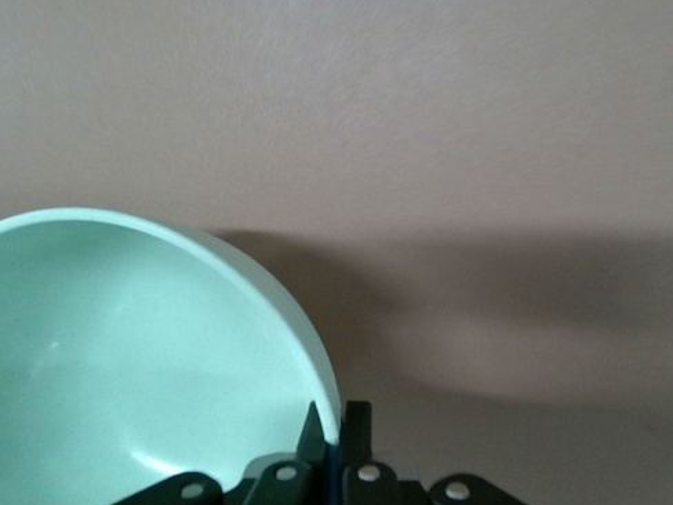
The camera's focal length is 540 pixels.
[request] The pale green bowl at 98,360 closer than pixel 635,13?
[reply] no
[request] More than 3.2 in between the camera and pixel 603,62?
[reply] yes
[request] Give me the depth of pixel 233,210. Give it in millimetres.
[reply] roughly 202 mm
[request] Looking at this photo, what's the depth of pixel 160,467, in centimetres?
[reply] roughly 19.1 cm
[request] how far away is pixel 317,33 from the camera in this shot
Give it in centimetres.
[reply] roughly 18.3 cm
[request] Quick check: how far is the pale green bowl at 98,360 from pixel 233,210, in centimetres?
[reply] roughly 6.8 cm
